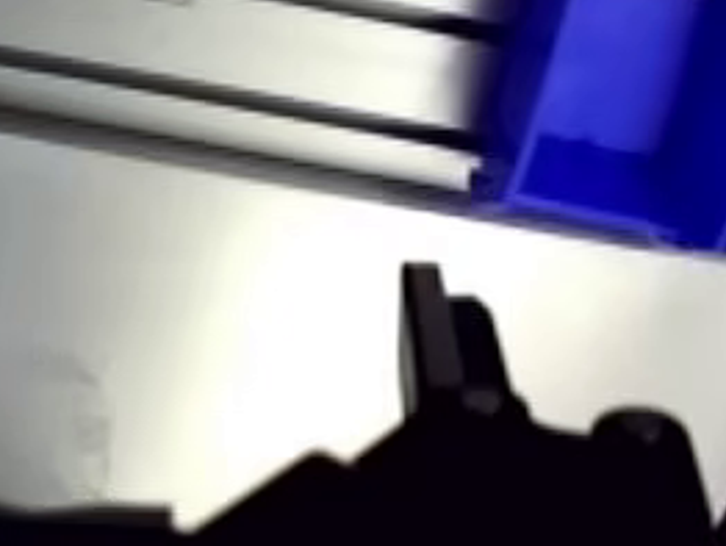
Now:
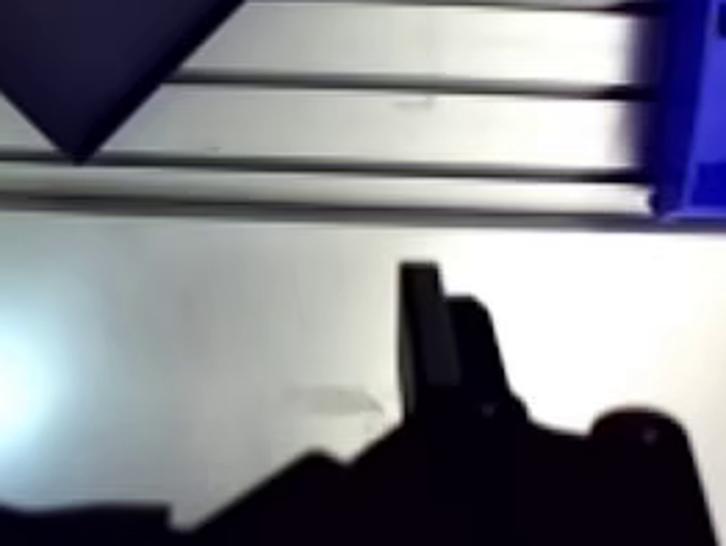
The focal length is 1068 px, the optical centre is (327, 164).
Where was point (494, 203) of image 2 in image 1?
[262, 145]
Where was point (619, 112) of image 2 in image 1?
[448, 50]
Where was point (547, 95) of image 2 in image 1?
[352, 13]
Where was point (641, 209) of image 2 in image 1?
[459, 184]
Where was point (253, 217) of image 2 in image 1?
out of view
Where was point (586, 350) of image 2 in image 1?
[360, 353]
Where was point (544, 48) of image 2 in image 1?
out of view
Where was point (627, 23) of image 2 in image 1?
out of view
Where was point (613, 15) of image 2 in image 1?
out of view
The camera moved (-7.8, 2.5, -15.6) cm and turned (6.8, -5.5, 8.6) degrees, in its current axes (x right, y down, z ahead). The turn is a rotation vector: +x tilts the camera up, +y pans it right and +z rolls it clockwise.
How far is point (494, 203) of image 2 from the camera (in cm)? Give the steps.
Same point in image 1: (262, 145)
Lens distortion: small
Without the rotation = (262, 145) rotated by (-6.8, 5.5, -8.6) degrees = (372, 274)
Parallax in x = 372 − 494 = -122 px
Pixels from centre = 372 − 327 = 45 px
Depth = (focal length × move right − pixels from centre × move ahead) ÷ parallax = (1068 × (-7.8) − 45 × (-15.6)) ÷ (-122) = (-8330.4 − (-702)) ÷ (-122) = -7628.4 ÷ (-122) = 62.5 cm
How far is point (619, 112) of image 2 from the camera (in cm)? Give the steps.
Same point in image 1: (448, 50)
Lens distortion: too large to triangulate
Depth by eye ≈ 59.8 cm
